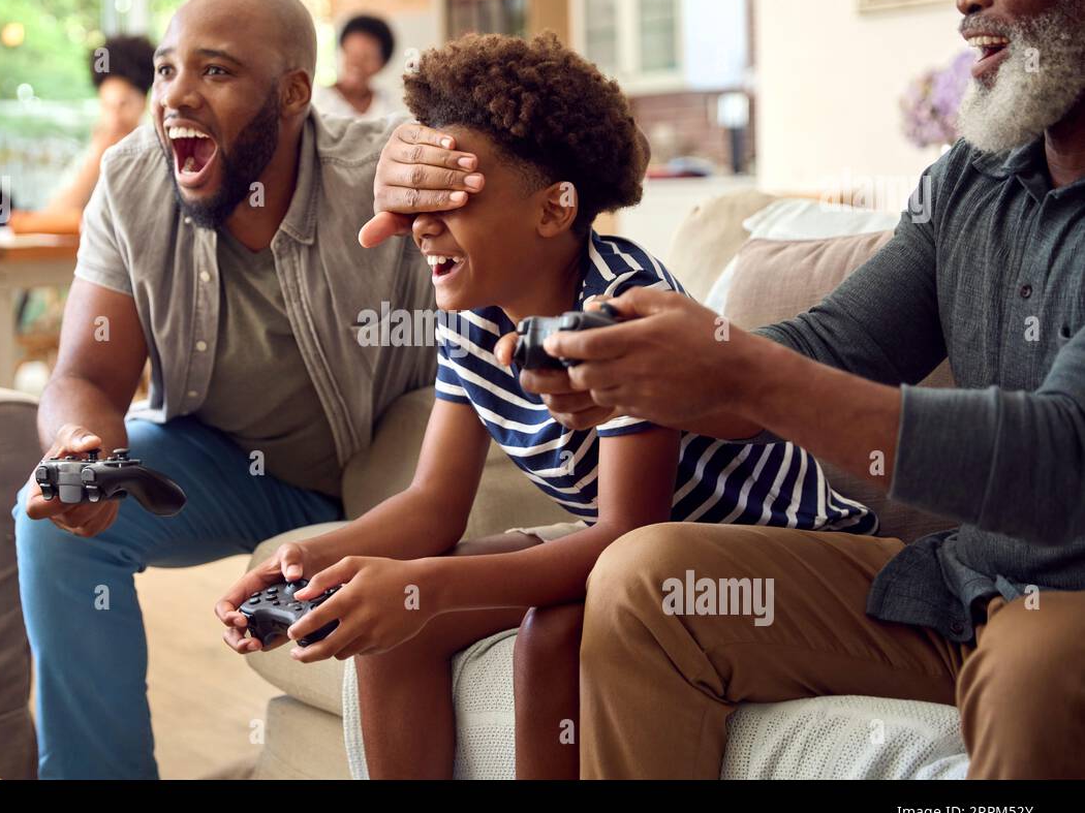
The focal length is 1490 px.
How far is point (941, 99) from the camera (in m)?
3.434
